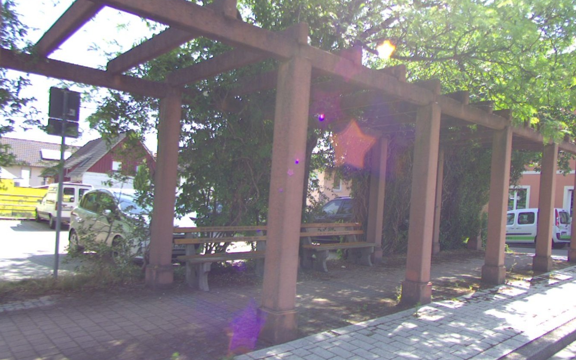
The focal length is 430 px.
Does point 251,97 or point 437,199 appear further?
point 437,199

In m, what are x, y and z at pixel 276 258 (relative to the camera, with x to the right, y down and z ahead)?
(-0.22, 1.46, 8.24)

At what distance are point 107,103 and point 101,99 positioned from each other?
97 mm

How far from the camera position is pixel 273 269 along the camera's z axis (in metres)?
7.85

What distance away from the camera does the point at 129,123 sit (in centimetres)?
561

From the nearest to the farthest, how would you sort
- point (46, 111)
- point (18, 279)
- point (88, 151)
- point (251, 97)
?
1. point (251, 97)
2. point (46, 111)
3. point (18, 279)
4. point (88, 151)

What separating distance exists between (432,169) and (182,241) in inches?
349

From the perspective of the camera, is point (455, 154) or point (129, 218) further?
point (455, 154)

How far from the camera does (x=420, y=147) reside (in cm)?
1072

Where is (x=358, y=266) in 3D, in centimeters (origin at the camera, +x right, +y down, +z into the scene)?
(142, 168, 858)

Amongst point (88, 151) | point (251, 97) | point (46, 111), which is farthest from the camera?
point (88, 151)

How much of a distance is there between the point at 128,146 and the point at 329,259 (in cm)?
500

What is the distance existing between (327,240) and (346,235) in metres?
0.62

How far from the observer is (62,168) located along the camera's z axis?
19.1ft

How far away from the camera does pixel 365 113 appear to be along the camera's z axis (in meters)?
8.12

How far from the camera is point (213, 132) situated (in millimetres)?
6483

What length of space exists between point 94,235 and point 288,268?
136 inches

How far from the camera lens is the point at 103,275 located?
5670 millimetres

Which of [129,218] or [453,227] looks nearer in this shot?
[129,218]

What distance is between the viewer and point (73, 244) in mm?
5928

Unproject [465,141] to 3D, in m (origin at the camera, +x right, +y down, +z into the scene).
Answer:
(4.30, -0.89, 10.66)

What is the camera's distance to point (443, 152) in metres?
11.5

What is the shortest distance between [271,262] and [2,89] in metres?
5.11
